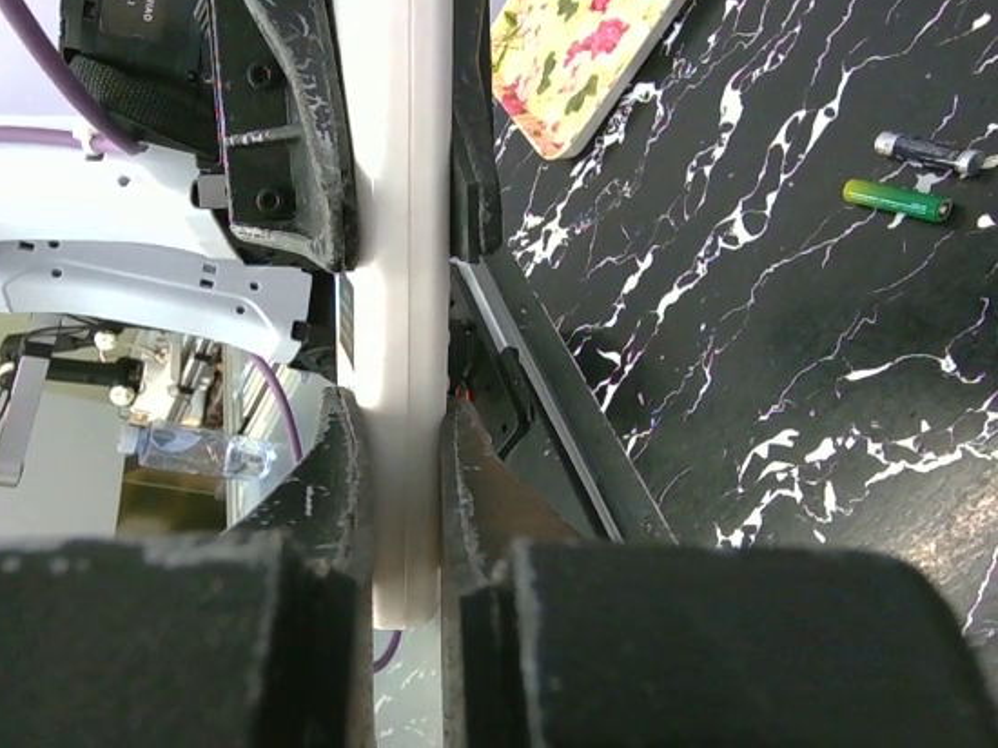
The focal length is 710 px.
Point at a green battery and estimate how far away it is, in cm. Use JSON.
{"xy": [862, 193], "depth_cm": 31.1}
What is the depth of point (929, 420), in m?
0.274
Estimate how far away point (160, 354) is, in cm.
145.5
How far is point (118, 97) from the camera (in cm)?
24.8
